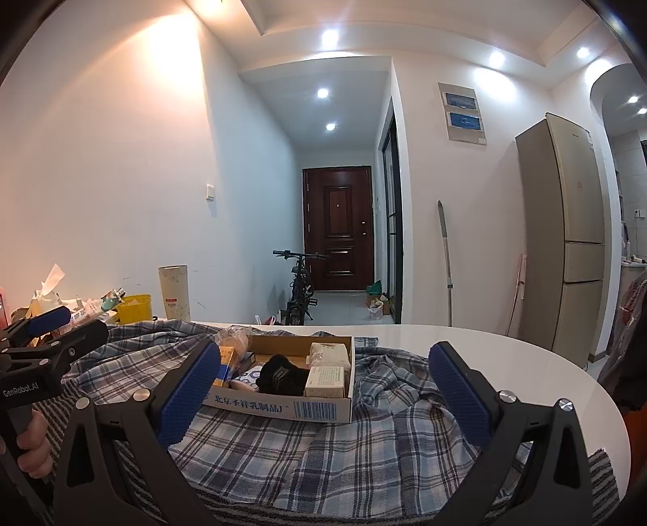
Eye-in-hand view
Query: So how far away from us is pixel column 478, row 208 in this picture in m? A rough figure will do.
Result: 1.4 metres
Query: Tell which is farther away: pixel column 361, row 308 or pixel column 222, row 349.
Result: Pixel column 361, row 308
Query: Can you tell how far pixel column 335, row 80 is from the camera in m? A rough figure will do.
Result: 1.8 metres
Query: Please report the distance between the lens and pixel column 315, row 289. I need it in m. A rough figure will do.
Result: 4.4 metres
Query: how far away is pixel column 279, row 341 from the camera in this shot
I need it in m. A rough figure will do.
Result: 0.4 metres
